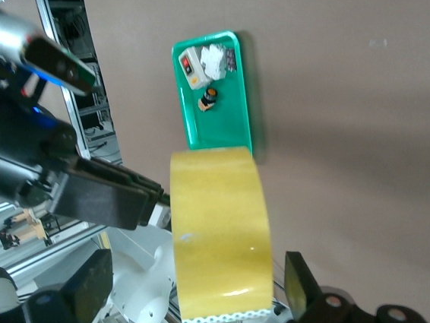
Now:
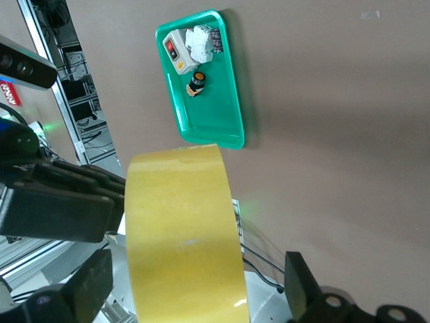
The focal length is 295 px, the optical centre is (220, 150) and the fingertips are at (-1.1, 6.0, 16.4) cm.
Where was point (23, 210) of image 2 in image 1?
[75, 193]
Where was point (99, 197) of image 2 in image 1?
[135, 189]
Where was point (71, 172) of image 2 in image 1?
[108, 167]
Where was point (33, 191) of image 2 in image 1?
[84, 178]
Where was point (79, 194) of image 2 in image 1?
[120, 185]
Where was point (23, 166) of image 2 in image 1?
[66, 158]
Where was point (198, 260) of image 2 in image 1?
[231, 241]
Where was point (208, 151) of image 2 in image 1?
[239, 152]
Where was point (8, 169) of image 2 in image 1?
[56, 159]
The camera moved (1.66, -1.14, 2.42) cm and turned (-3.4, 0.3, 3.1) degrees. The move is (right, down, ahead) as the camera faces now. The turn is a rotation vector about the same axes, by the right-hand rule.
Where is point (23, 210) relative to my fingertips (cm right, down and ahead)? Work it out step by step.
Match in image 1: (75, 193)
Lens distortion: small
Corrected for the turn = (75, 193) rotated by (3.4, -0.3, -3.1) degrees = (76, 183)
Disparity in x = 76 − 23 = 53 px
Pixels from centre = 76 − 220 = -144 px
Depth = (focal length × move right − pixels from centre × move ahead) ÷ disparity = (295 × 1.66 − (-144) × 2.42) ÷ 53 = (489.7 − (-348.48)) ÷ 53 = 838.18 ÷ 53 = 15.8 cm
Right of the camera = (x − centre x) × depth ÷ focal length = (23 − 220) × 15.8 ÷ 295 = -10.6 cm
Down from the camera = (y − centre y) × depth ÷ focal length = (210 − 150) × 15.8 ÷ 295 = 3.2 cm
Offset = (right, down, depth) − fingertips = (-10.6, 3.2, 15.8) − (-1.1, 6.0, 16.4) = (-9.5, -2.8, -0.6) cm
Between the fingers? no
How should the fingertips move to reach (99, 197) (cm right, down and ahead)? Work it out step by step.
Match in image 1: (135, 189)
Lens distortion: small
Corrected for the turn = (135, 189) rotated by (3.4, -0.3, -3.1) degrees = (136, 176)
Disparity in x = 136 − 99 = 37 px
Pixels from centre = 136 − 220 = -84 px
Depth = (focal length × move right − pixels from centre × move ahead) ÷ disparity = (295 × 1.66 − (-84) × 2.42) ÷ 37 = (489.7 − (-203.28)) ÷ 37 = 692.98 ÷ 37 = 18.7 cm
Right of the camera = (x − centre x) × depth ÷ focal length = (99 − 220) × 18.7 ÷ 295 = -7.7 cm
Down from the camera = (y − centre y) × depth ÷ focal length = (197 − 150) × 18.7 ÷ 295 = 3.0 cm
Offset = (right, down, depth) − fingertips = (-7.7, 3.0, 18.7) − (-1.1, 6.0, 16.4) = (-6.6, -3.0, 2.3) cm
Between the fingers? no
